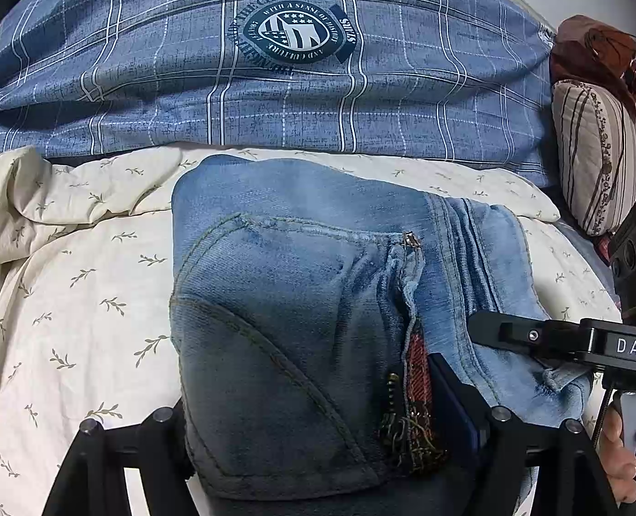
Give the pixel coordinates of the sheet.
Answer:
(77, 289)

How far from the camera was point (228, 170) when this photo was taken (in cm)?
13.5

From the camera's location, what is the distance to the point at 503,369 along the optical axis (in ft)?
0.370

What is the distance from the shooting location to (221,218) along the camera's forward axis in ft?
0.359

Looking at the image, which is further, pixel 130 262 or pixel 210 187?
pixel 130 262

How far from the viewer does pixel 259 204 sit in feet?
0.398

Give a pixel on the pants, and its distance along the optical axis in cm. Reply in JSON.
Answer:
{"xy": [301, 316], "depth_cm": 9.1}

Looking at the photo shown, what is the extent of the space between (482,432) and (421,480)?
0.028 meters

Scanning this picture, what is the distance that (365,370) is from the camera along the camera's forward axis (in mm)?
88

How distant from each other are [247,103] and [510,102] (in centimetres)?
46.4

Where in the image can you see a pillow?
[604, 151]

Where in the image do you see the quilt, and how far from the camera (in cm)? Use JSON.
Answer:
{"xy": [236, 83], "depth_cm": 26.3}

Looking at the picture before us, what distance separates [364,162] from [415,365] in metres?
0.281

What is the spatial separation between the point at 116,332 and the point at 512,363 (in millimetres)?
236

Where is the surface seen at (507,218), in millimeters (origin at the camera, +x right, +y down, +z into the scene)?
(134, -31, 166)

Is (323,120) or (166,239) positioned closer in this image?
(166,239)

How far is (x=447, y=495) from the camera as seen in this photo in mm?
60

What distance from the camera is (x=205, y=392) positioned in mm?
73

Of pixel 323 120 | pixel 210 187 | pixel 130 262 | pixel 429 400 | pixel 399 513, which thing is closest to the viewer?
pixel 399 513

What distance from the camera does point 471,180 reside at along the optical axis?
1.127 feet

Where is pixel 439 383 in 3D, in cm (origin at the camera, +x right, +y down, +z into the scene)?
(4.3, 4.4, 8.6)
